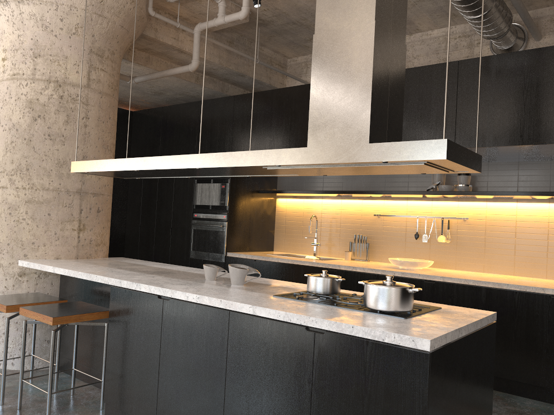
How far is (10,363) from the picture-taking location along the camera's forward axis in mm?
4204

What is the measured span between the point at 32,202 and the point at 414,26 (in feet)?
15.1

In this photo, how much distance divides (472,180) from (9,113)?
4727 millimetres

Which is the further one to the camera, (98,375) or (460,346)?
(98,375)

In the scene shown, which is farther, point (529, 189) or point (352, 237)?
point (352, 237)

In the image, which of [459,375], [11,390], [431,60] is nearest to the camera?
[459,375]

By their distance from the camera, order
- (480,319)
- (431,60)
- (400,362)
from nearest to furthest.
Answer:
(400,362)
(480,319)
(431,60)

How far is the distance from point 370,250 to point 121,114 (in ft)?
14.3

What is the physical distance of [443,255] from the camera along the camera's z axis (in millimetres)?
5702

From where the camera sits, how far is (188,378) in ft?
9.12

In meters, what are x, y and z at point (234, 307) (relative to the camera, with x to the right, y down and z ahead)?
(-0.22, 0.53, 2.60)

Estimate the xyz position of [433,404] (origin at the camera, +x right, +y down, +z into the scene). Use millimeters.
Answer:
(634, 798, 1995)

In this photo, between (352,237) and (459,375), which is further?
(352,237)

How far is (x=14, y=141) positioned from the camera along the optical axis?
4276 millimetres

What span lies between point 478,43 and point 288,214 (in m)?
3.24

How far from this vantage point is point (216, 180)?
6.62 m

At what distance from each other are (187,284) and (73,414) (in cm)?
123

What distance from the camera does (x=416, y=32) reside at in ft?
19.8

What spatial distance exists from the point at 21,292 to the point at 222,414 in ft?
8.27

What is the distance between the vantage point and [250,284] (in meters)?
3.36

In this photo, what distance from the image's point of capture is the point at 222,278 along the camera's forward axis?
11.9 ft

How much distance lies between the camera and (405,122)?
500 cm

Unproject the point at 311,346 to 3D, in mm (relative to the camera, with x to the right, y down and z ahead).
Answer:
(159, 646, 2288)
